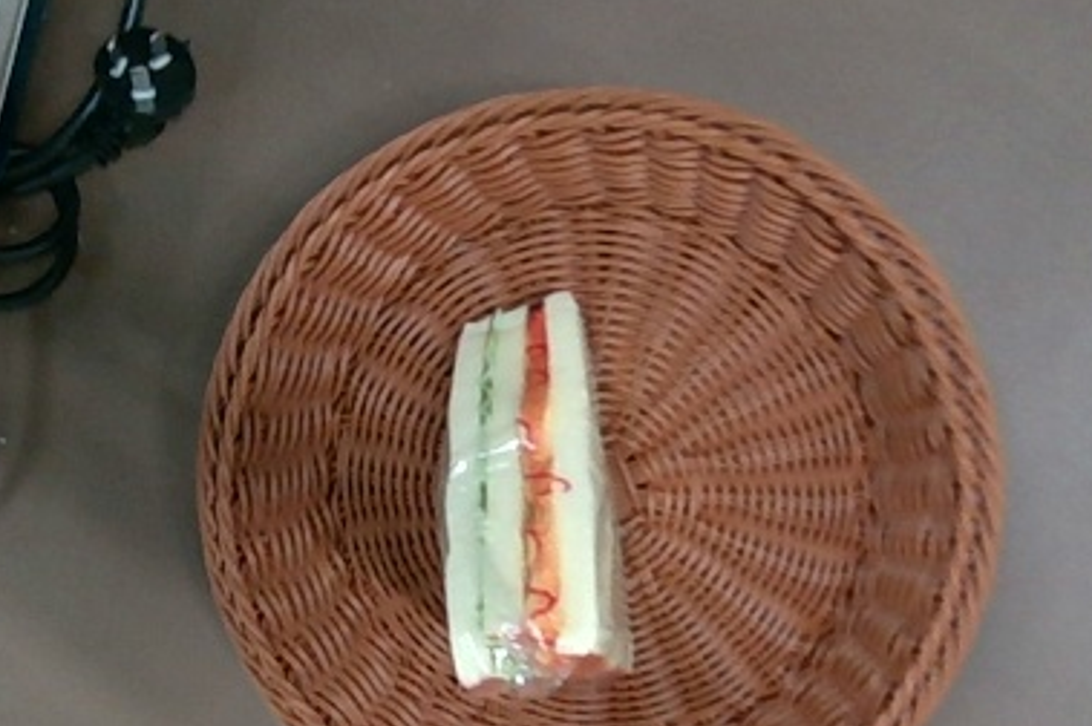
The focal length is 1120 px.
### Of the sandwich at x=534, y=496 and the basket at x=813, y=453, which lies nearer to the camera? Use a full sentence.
For the sandwich at x=534, y=496 versus the basket at x=813, y=453, closer to the camera is the sandwich.

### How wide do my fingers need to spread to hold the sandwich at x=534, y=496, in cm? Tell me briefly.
The sandwich at x=534, y=496 measures 5.7 cm across.

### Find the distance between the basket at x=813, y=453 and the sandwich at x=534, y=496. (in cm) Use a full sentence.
The distance of the basket at x=813, y=453 from the sandwich at x=534, y=496 is about 12.5 cm.

